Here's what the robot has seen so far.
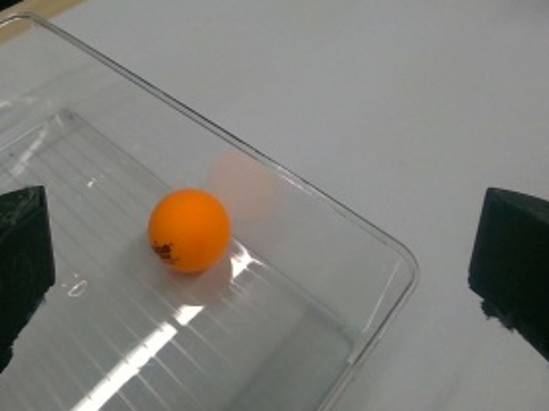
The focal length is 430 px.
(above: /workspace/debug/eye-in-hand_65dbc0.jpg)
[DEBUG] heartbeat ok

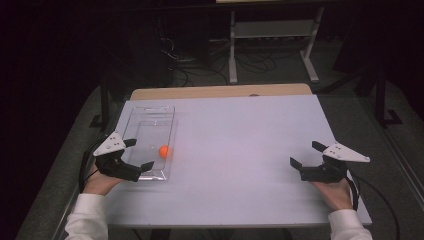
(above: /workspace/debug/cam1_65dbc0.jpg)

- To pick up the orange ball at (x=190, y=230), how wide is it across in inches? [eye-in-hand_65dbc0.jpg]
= 1.6
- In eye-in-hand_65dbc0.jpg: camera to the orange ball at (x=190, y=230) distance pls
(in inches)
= 7.9
